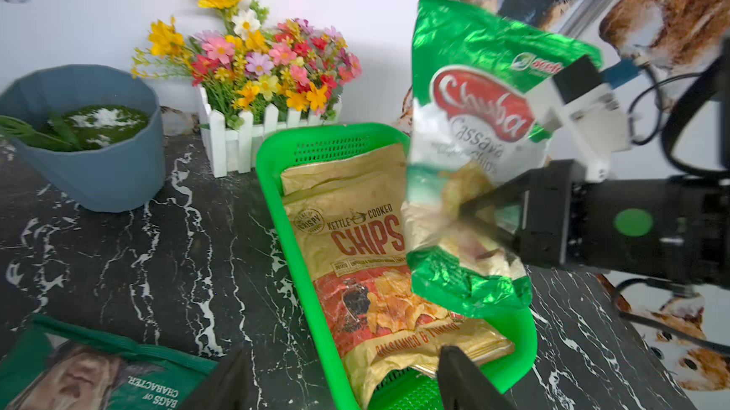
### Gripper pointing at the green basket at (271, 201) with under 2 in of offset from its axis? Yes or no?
No.

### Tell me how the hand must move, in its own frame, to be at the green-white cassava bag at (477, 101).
Right: 4.4 in, up: 2.0 in, forward: 7.5 in.

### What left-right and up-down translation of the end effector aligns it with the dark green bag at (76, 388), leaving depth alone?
Left: 9.5 in, down: 6.5 in.

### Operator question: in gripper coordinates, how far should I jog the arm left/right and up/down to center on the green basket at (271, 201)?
Left: 3.6 in, down: 2.5 in.

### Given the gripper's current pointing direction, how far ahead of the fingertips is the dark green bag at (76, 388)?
3.6 in.

